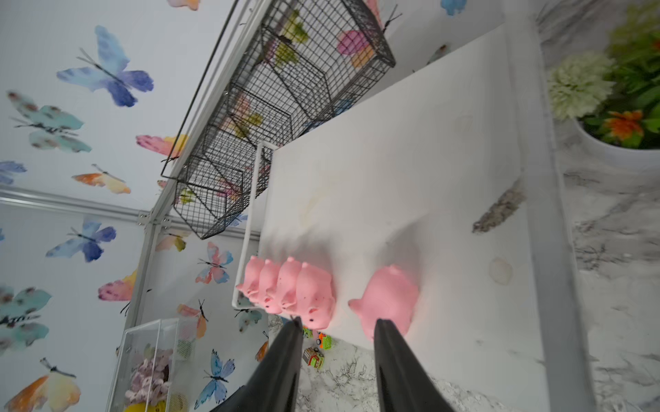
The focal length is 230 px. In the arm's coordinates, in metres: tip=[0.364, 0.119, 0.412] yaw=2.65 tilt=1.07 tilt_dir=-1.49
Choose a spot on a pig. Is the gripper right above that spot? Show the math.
Pig: at (390, 295)
Spot straight below the gripper: (416, 324)
Error right in the image ≈ -0.003 m
Error up in the image ≈ 0.016 m
Image right, in the arm's axes = (cos(yaw), sin(yaw)) = (cos(2.65), sin(2.65)) = (-0.882, 0.472)
Image up, in the arm's axes = (-sin(yaw), cos(yaw)) = (-0.472, -0.882)
Move = error right × image right + error up × image up = -0.003 × (-0.882, 0.472) + 0.016 × (-0.472, -0.882) = (-0.005, -0.016) m
Target = tip + move = (0.364, 0.119) + (-0.005, -0.016) = (0.359, 0.103) m
Length of the move = √((-0.005)² + (-0.016)²) = 0.017 m
Lined up (within 0.02 m)? 0.017 < 0.02, so yes
